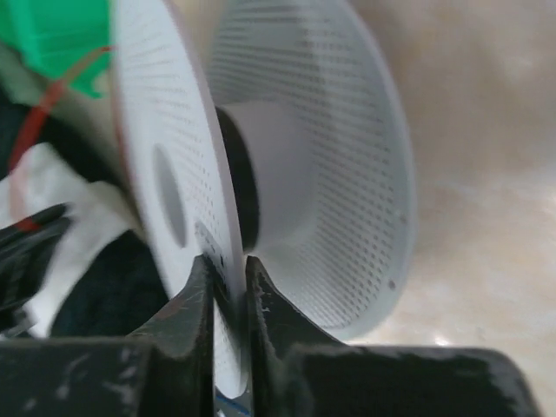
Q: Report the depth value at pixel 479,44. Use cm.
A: In this image, the depth of pixel 479,44 is roughly 15.6 cm.
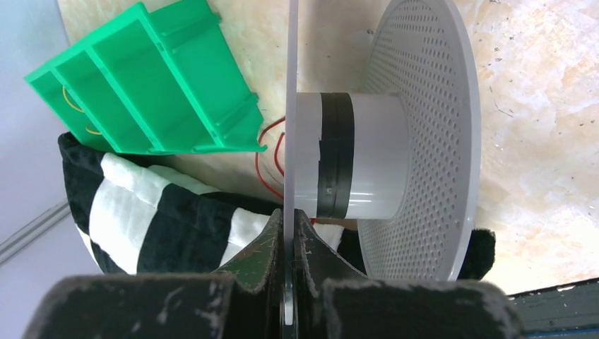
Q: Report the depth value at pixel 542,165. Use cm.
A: In this image, the depth of pixel 542,165 is roughly 24.2 cm.
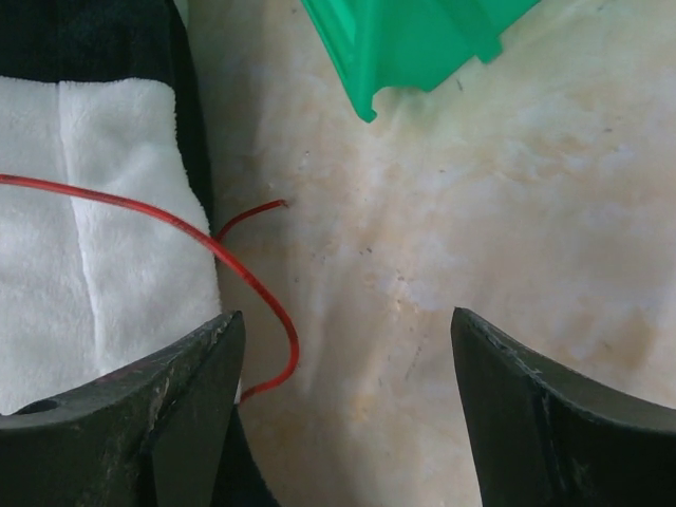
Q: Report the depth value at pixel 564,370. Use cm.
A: In this image, the depth of pixel 564,370 is roughly 9.4 cm.
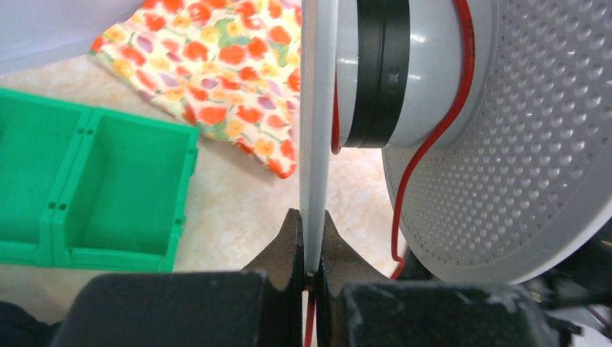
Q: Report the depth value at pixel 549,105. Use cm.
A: In this image, the depth of pixel 549,105 is roughly 9.5 cm.
